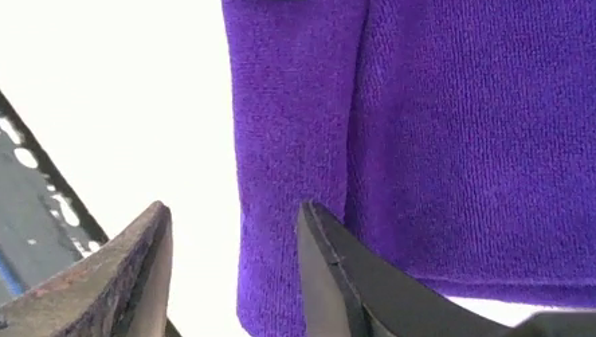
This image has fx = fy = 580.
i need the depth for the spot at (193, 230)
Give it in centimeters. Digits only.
23.4
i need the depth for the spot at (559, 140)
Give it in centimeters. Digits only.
15.7
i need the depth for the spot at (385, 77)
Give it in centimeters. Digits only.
16.9
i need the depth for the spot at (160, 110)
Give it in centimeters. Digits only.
22.5
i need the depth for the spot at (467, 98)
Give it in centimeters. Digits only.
16.4
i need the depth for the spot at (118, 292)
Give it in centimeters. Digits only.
8.8
